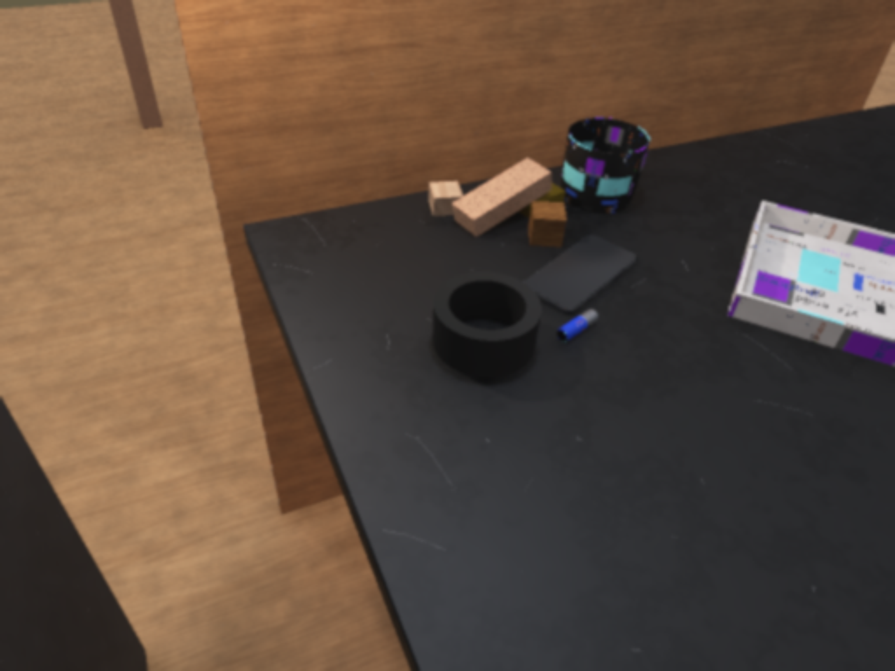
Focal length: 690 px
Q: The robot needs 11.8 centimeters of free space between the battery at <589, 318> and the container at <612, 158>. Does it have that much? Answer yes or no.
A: Yes.
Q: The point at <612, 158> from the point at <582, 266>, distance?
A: 15.0 centimeters.
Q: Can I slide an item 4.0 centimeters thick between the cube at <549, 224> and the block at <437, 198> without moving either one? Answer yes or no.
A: Yes.
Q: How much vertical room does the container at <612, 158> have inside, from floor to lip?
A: 7.8 centimeters.
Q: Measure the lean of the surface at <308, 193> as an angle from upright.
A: 0 deg.
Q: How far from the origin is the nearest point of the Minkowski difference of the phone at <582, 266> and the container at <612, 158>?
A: 6.2 centimeters.
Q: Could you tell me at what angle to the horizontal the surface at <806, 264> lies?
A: 0 deg.
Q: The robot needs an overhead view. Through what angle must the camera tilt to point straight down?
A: 48 deg.
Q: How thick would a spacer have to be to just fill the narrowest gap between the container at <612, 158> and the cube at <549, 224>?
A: 5.6 centimeters.
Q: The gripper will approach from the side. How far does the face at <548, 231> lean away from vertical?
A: 0 deg.
